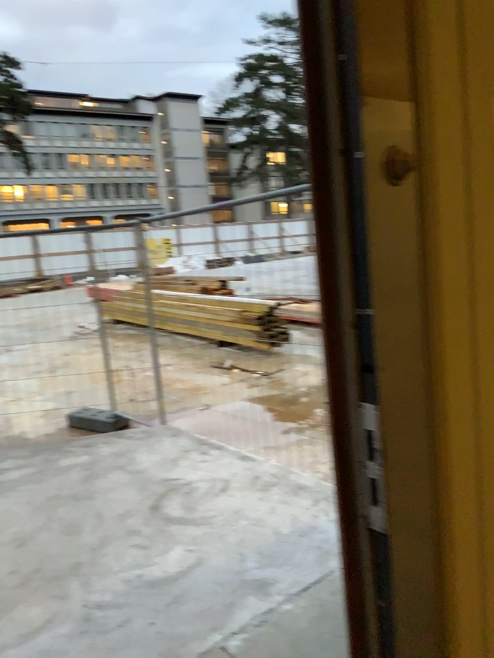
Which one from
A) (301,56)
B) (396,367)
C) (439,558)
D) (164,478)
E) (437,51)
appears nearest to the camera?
(301,56)

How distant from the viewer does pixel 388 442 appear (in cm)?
93

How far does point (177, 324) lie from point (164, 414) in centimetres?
88

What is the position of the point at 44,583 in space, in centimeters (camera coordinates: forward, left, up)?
(242, 90, -116)

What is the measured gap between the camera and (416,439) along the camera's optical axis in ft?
3.08

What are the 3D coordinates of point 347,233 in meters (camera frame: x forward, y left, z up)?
(0.86, -0.16, 0.14)

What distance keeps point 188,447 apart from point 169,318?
0.97 meters

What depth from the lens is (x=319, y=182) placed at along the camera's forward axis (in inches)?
33.9

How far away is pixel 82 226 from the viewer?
14.0 feet

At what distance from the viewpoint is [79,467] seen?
3.75 metres

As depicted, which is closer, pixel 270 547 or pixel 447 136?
pixel 447 136

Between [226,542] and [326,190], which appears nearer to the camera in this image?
[326,190]

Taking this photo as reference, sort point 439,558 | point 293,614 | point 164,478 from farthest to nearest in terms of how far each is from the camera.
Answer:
point 164,478, point 293,614, point 439,558

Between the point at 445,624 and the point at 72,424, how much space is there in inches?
155

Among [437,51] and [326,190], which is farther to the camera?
[437,51]

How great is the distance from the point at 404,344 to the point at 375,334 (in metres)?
0.05

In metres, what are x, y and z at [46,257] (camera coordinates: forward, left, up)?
(4.33, 1.58, 0.51)

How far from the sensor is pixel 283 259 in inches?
125

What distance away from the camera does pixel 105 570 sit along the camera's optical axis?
2.45m

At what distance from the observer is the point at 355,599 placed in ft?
3.21

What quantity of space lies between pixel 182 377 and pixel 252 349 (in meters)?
0.92

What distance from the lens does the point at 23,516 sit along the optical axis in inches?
122

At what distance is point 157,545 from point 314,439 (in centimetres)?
133
